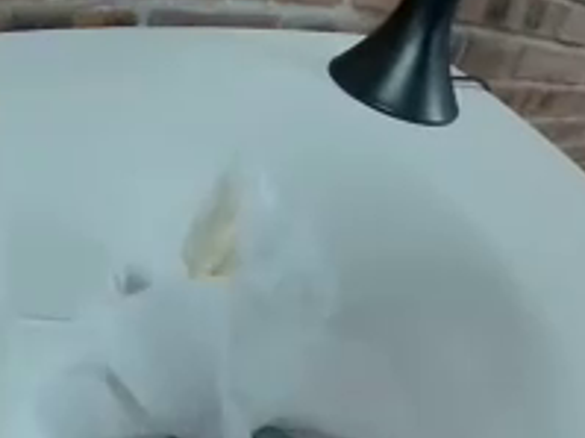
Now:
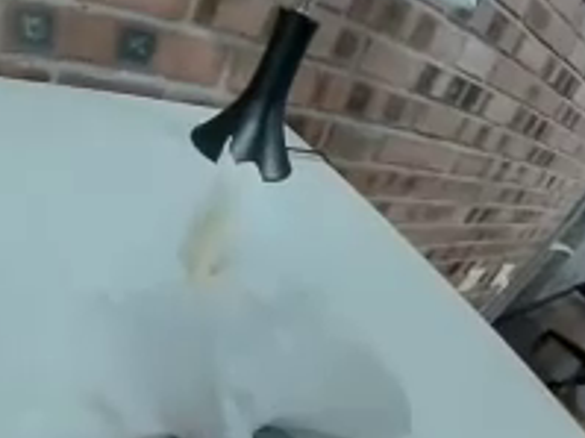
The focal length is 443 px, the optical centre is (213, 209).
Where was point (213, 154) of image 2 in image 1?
[365, 92]
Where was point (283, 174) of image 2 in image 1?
[451, 113]
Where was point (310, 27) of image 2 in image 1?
out of view
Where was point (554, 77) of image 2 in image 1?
out of view
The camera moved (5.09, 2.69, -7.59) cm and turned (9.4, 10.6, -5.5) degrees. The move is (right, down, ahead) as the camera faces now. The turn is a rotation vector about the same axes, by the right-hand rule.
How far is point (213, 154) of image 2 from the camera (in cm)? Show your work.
In image 1: (365, 92)
Lens distortion: too large to triangulate
Estimated depth: about 37.1 cm
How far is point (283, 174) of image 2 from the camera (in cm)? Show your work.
In image 1: (451, 113)
Lens distortion: too large to triangulate
Estimated depth: about 39.1 cm
